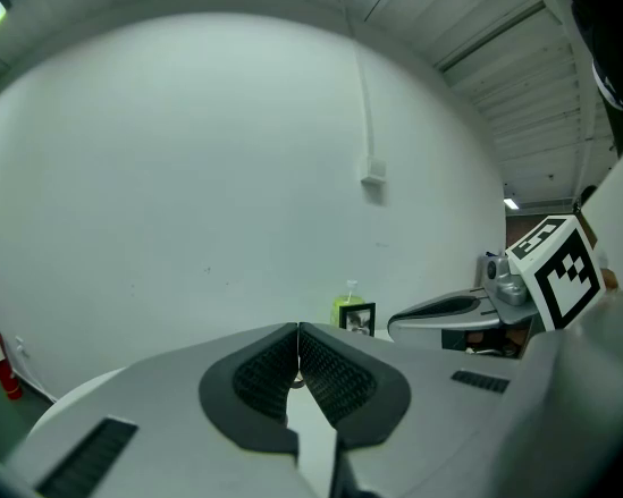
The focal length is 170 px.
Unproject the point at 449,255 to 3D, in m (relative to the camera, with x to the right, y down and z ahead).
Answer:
(0.769, 0.046, 0.822)

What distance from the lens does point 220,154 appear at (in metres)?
0.434

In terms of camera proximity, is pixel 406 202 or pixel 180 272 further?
pixel 406 202

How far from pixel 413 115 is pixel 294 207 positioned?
86.2cm

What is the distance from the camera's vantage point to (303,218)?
20.98 inches

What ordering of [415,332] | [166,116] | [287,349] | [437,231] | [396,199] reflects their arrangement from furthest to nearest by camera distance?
1. [437,231]
2. [396,199]
3. [166,116]
4. [415,332]
5. [287,349]

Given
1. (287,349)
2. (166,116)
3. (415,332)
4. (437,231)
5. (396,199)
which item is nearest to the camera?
(287,349)

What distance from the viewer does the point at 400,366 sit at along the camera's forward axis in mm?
60

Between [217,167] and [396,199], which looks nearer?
[217,167]

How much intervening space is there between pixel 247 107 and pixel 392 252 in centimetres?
75.5

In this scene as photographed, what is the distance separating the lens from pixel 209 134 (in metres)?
0.415

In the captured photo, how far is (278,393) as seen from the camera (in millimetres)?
84

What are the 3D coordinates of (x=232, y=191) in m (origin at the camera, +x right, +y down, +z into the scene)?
(-0.232, -0.170, 0.455)

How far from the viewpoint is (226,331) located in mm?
468

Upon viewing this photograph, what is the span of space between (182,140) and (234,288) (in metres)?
0.494

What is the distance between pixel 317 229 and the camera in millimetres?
550

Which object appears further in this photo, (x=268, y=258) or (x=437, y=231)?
(x=437, y=231)

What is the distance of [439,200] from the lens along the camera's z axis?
0.771m

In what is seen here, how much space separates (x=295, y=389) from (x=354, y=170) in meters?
0.679

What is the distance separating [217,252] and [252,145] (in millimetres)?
346

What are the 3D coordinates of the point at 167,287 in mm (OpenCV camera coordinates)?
(-422, 120, 406)

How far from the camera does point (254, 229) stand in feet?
1.591

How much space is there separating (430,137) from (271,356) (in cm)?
117.1
